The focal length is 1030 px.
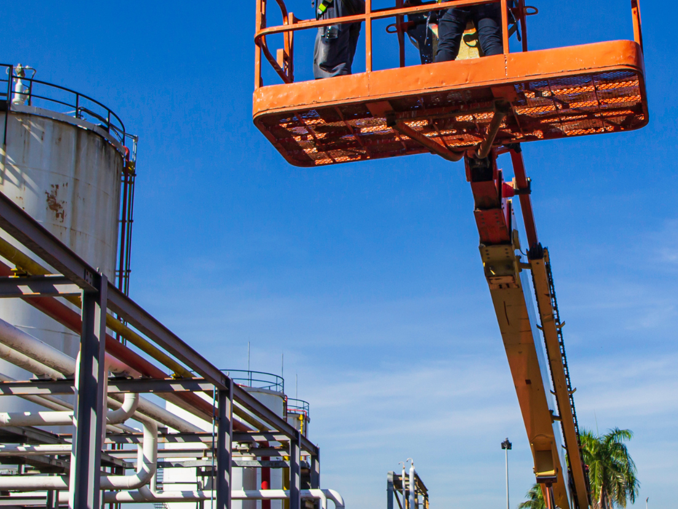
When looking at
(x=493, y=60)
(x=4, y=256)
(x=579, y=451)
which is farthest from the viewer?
(x=579, y=451)

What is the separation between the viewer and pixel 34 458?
1649 centimetres

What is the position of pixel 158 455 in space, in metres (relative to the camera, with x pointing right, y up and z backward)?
(-3.22, -3.61, -18.54)

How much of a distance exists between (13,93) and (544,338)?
17.0 meters

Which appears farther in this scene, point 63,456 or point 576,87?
point 63,456

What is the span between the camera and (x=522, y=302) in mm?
9101

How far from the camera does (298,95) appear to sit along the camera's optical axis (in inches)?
287

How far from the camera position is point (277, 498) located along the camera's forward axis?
739 inches

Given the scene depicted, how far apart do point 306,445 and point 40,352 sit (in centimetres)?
810

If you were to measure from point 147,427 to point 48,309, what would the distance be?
14.0ft

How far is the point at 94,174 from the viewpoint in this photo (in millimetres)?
23611

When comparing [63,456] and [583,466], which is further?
[63,456]

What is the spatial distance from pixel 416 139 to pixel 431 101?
45 cm

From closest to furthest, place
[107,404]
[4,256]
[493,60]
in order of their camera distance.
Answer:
[493,60]
[4,256]
[107,404]

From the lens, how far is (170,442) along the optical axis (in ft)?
58.7

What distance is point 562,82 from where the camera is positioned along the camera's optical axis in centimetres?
689

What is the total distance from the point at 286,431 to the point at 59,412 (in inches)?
163

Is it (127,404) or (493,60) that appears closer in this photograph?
(493,60)

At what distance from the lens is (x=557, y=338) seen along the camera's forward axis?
34.0ft

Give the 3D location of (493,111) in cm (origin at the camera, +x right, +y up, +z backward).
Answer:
(109, 100, -722)

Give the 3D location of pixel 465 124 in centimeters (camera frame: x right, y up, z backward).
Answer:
(92, 95, -751)

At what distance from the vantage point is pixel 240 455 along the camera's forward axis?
65.3 ft

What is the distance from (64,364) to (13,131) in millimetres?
12247
